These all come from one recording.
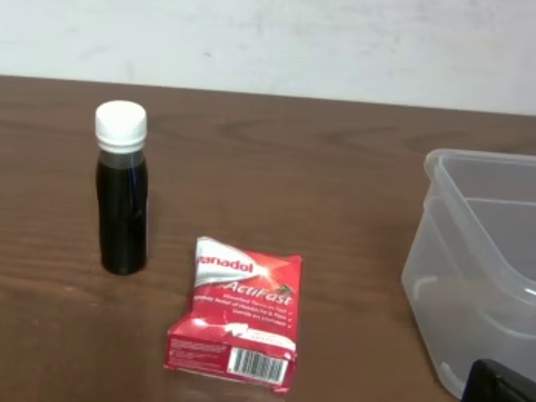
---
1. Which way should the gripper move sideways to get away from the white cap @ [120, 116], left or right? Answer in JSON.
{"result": "right"}
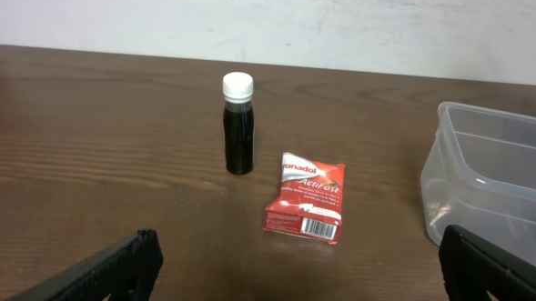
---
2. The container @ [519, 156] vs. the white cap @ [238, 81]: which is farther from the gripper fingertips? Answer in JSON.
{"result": "container"}
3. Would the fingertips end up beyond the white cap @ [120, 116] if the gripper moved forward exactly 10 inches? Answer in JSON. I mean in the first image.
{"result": true}
